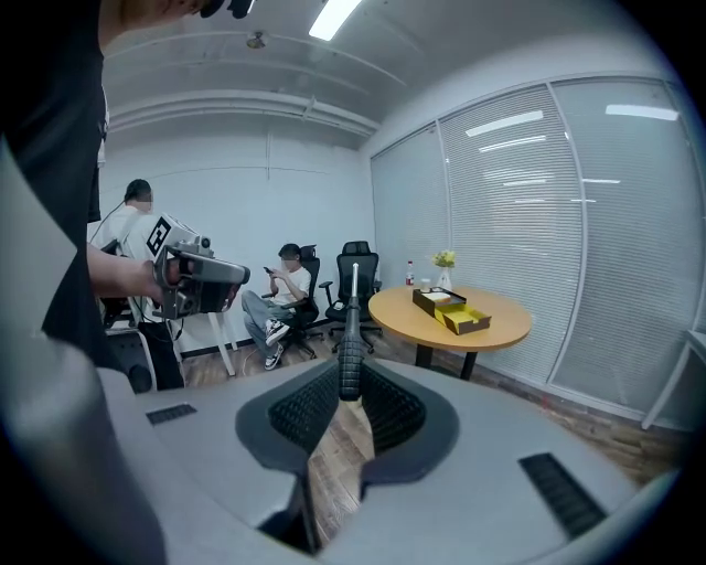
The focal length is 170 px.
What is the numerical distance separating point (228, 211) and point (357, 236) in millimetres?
1667

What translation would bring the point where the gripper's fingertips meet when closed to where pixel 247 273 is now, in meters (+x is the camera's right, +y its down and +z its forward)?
(-0.150, -0.062, 0.114)

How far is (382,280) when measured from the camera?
7.792ft

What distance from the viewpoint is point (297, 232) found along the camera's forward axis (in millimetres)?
1937

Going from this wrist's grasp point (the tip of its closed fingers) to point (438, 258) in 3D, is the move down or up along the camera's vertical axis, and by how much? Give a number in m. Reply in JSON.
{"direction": "up", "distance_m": 0.191}

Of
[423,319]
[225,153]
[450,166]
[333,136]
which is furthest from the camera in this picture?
[333,136]

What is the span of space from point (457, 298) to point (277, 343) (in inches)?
62.67

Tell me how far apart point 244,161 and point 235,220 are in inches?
28.84

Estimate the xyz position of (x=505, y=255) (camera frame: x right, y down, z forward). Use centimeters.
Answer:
(117.6, -18.3, 102.2)

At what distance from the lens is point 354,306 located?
0.430 feet

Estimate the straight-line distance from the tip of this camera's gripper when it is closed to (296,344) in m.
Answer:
2.027

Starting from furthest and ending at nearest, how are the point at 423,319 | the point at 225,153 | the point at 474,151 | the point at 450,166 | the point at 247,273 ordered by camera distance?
1. the point at 225,153
2. the point at 450,166
3. the point at 474,151
4. the point at 423,319
5. the point at 247,273

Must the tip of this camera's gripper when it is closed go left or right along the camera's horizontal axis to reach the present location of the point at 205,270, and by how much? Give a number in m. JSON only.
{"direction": "left", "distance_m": 0.204}

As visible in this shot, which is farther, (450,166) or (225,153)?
(225,153)

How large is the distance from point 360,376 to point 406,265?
6.439 ft

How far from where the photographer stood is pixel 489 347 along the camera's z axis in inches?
19.51

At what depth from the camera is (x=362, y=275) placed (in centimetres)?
199.1

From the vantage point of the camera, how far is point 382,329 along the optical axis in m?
2.120

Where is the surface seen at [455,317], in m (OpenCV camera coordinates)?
(0.501, 0.190, 0.743)

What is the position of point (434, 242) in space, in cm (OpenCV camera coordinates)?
(81.1, -37.5, 157.7)

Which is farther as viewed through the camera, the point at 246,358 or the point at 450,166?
the point at 246,358

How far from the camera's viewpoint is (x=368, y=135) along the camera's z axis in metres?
1.960

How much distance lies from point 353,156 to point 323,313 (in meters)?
2.392

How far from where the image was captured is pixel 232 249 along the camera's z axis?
5.219ft

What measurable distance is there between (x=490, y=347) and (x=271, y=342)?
1.250m

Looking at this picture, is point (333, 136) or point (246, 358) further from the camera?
point (333, 136)

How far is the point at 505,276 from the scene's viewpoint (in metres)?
1.042
